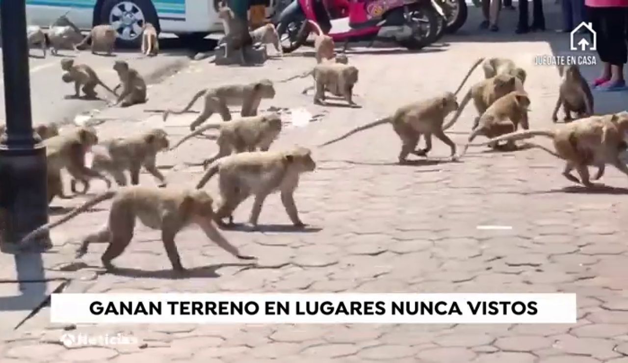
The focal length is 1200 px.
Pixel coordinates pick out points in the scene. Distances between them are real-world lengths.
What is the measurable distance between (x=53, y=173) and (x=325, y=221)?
1.78 m

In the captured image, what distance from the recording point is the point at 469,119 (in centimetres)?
1145

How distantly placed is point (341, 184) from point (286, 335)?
3428 millimetres

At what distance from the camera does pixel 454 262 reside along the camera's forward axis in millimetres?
6156

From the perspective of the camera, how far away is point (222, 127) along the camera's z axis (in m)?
8.68

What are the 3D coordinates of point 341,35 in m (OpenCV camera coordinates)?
(0.44, -2.34, 19.27)

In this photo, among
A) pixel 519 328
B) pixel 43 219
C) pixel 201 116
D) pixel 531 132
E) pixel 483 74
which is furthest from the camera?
pixel 483 74

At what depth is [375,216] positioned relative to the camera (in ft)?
24.1

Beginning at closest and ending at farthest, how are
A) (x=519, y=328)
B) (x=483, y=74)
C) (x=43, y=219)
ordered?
(x=519, y=328), (x=43, y=219), (x=483, y=74)

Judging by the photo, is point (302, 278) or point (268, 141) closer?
point (302, 278)

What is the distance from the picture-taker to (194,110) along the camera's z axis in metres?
12.3

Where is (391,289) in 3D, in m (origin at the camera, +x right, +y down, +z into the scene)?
(0.37, 0.51, 5.70)

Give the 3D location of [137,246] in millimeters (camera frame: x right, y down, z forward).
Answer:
(-964, 358, 6566)

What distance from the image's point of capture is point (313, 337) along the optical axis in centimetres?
502

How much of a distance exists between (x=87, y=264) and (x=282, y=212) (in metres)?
1.67

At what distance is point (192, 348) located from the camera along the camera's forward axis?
491cm

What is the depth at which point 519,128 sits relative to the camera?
9.84 meters

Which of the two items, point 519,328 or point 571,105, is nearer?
point 519,328

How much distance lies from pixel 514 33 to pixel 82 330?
17.3 metres

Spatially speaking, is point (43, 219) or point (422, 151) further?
point (422, 151)

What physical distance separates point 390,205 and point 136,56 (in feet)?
35.5

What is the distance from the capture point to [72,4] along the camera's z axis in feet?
61.1

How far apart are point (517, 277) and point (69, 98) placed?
858 cm
